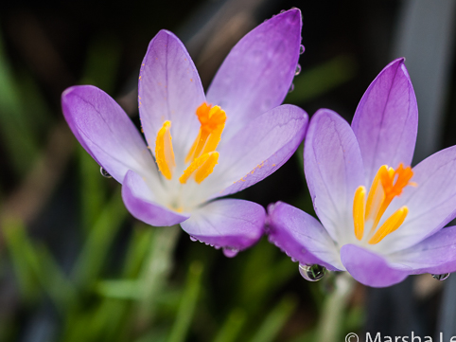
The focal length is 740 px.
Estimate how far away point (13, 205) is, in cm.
19.4
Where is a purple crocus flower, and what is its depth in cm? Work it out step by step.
Pixel: (200, 133)
Endpoints: (120, 182), (298, 57)
Apparent size = √((298 − 120)² + (182 − 57)²) = 218 px
True size ≈ 3.8 cm
Depth = focal length × true size ÷ apparent size = 740 × 3.8 ÷ 218 = 12.9 cm
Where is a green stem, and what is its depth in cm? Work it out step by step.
Pixel: (156, 270)
Endpoints: (142, 326), (168, 227)
Apparent size = √((168 − 142)² + (326 − 227)²) = 102 px
True size ≈ 2.0 cm
Depth = focal length × true size ÷ apparent size = 740 × 2.0 ÷ 102 = 14.5 cm
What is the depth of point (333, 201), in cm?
13.1
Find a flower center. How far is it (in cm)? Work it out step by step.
Pixel: (199, 147)
Endpoints: (165, 176), (224, 112)
Apparent size = √((224 − 165)² + (176 − 112)²) = 87 px
True size ≈ 1.6 cm
Depth = focal length × true size ÷ apparent size = 740 × 1.6 ÷ 87 = 13.6 cm
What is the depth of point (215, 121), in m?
0.130
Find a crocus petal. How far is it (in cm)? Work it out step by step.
Pixel: (333, 172)
Endpoints: (326, 110), (340, 243)
Apparent size = √((340 − 326)² + (243 − 110)²) = 134 px
True size ≈ 2.3 cm
Depth = focal length × true size ÷ apparent size = 740 × 2.3 ÷ 134 = 12.7 cm
